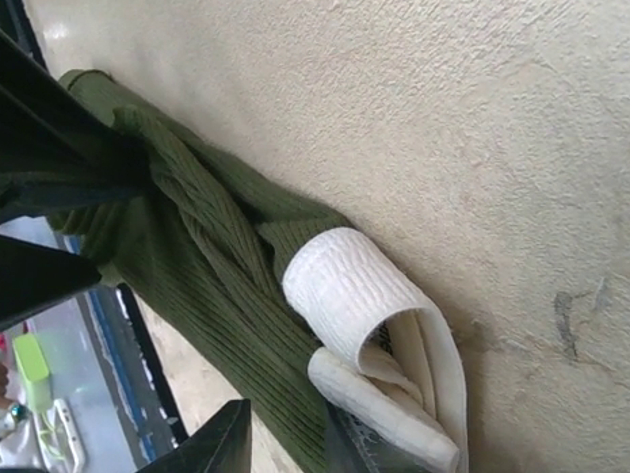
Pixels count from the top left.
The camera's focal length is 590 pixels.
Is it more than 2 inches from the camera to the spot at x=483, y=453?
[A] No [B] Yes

[B]

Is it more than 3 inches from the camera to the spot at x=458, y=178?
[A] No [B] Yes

[B]

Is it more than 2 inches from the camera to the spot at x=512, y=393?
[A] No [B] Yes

[B]

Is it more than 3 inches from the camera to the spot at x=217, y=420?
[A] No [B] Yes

[B]

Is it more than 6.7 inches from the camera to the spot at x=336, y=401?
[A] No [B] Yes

[A]

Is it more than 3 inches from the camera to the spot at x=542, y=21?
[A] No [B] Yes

[B]

